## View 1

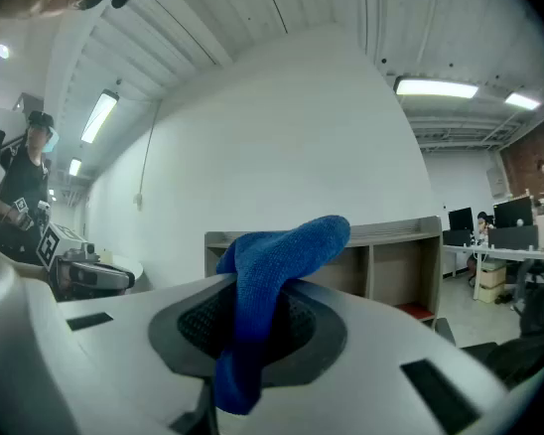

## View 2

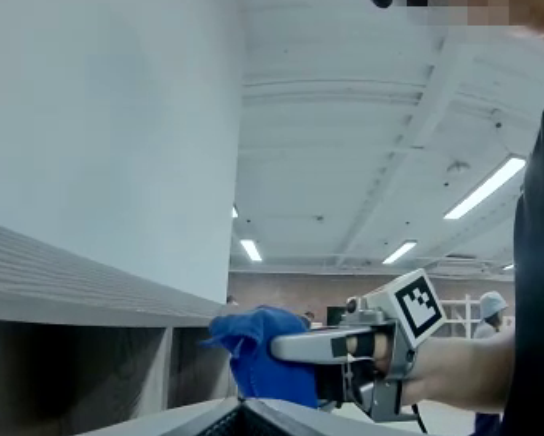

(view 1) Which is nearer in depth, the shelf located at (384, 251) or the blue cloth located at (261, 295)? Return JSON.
{"result": "blue cloth"}
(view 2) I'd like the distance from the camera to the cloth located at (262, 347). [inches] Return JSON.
{"result_in": 8.4}
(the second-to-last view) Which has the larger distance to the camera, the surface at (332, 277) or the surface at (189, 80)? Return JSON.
{"result": "surface at (189, 80)"}
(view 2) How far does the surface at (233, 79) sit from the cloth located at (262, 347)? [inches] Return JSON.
{"result_in": 48.0}
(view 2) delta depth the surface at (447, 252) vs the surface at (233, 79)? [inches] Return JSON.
{"result_in": 118.4}
